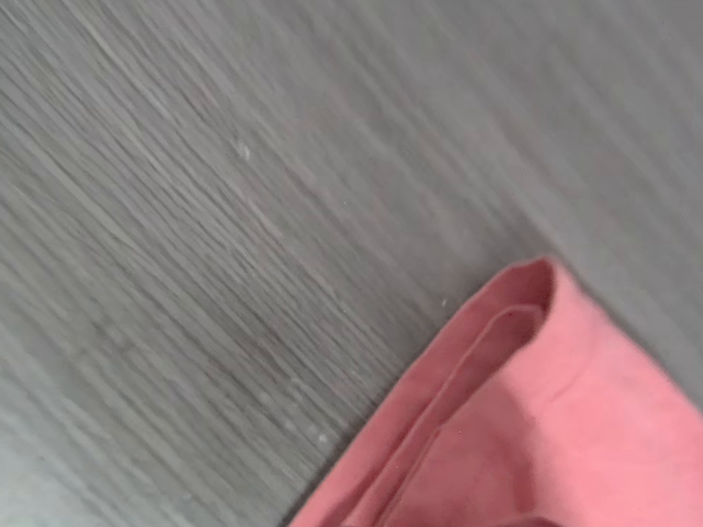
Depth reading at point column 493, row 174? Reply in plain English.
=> Around 15.7 centimeters.
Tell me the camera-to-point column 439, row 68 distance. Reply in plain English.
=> 15.2 centimeters from the camera.
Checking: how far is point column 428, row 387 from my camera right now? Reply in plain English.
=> Roughly 14.3 centimeters.
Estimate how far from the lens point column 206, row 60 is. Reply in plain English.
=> Estimated at 12.8 centimeters.
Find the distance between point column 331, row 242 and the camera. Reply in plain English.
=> Around 13.8 centimeters.
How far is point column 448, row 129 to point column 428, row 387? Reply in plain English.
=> Roughly 7.2 centimeters.
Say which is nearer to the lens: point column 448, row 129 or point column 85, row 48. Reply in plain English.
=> Point column 85, row 48 is nearer the lens.
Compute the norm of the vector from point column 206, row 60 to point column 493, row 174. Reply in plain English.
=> Somewhere around 9.0 centimeters.
